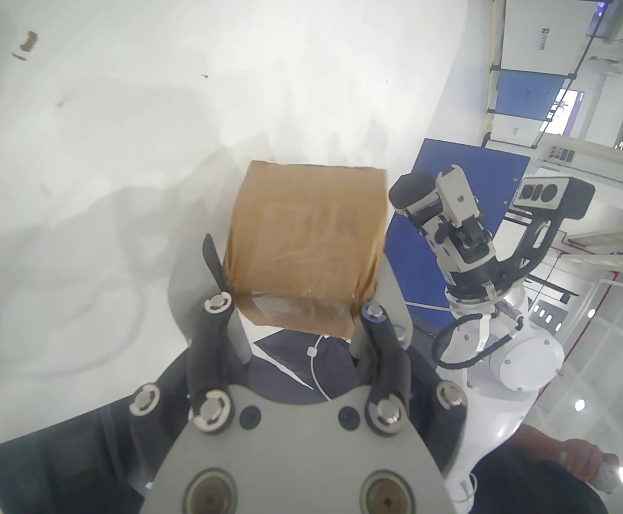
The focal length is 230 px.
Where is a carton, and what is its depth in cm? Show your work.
Pixel: (304, 234)
Endpoints: (228, 233), (382, 256)
Size in the image = √((382 − 228)² + (256 − 233)²) = 156 px
True size ≈ 7.2 cm
Distance from the camera = focal length × true size / size in the image = 230 × 7.2 / 156 = 10.6 cm
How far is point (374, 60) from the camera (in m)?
0.24
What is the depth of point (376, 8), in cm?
20.7
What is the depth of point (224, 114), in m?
0.14
